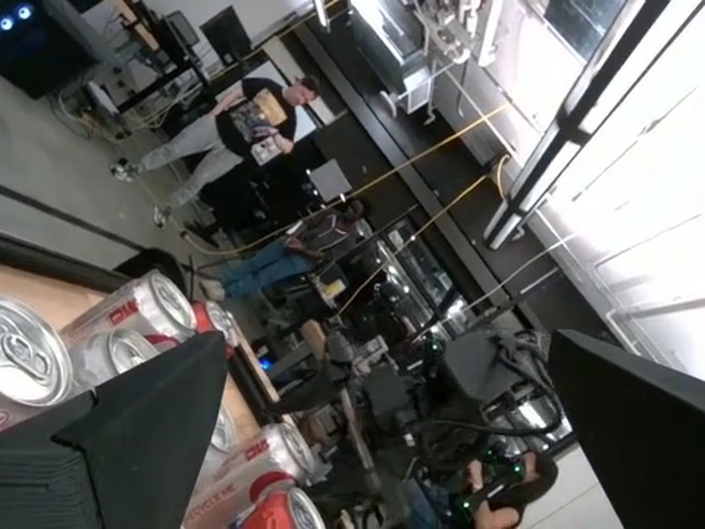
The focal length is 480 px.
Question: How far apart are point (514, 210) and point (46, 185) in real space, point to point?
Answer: 2.56 metres.

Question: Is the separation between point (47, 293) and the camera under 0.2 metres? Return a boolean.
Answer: False

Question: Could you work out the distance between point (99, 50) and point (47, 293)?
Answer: 2.94 metres.

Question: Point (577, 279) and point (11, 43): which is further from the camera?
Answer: Point (577, 279).

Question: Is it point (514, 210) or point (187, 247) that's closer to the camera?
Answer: Point (514, 210).

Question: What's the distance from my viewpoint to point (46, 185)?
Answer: 2.31 metres.

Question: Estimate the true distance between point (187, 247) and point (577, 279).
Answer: 3.02 metres.

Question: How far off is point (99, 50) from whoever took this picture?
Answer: 2.79 metres.

